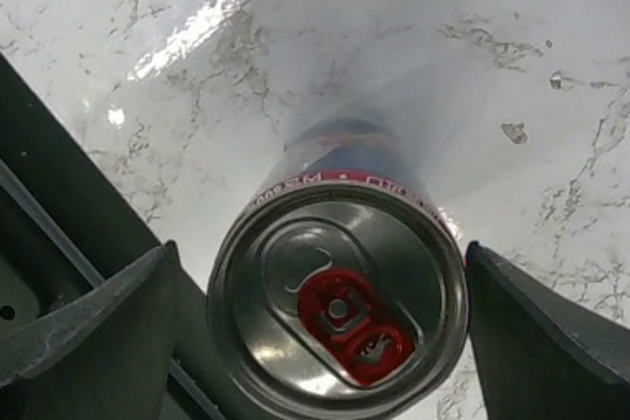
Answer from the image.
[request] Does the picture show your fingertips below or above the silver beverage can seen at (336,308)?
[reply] In the picture, the fingertips are above the silver beverage can seen at (336,308).
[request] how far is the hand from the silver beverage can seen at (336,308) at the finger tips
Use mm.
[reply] My estimate: 20 millimeters.
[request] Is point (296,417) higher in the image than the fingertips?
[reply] No.
